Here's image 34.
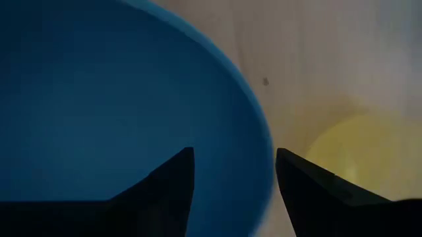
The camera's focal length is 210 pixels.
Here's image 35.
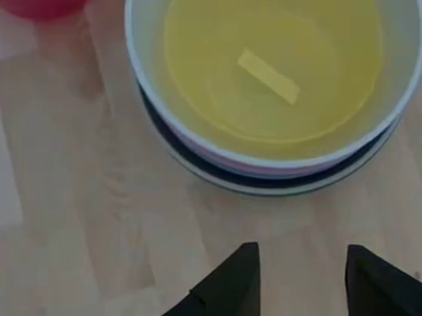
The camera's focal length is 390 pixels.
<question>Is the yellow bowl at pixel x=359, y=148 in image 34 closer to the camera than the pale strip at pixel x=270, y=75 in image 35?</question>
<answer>yes</answer>
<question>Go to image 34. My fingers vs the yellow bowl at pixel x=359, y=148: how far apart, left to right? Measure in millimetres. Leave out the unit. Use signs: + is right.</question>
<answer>+121</answer>
